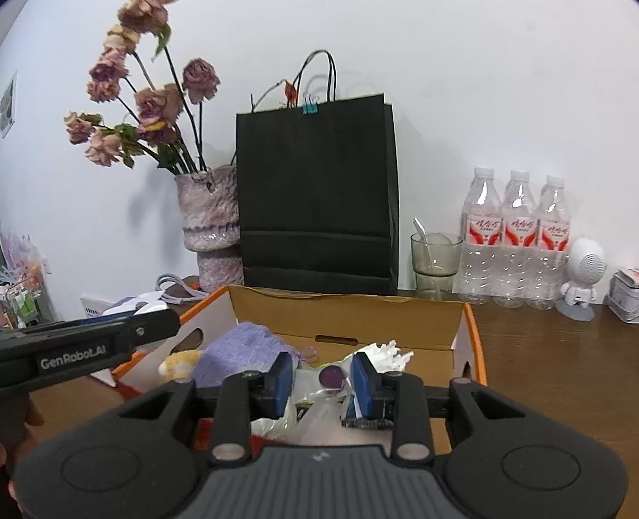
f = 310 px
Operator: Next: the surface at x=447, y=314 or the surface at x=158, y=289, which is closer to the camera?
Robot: the surface at x=447, y=314
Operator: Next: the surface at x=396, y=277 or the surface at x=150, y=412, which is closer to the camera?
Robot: the surface at x=150, y=412
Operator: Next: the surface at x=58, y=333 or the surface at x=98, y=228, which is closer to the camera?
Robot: the surface at x=58, y=333
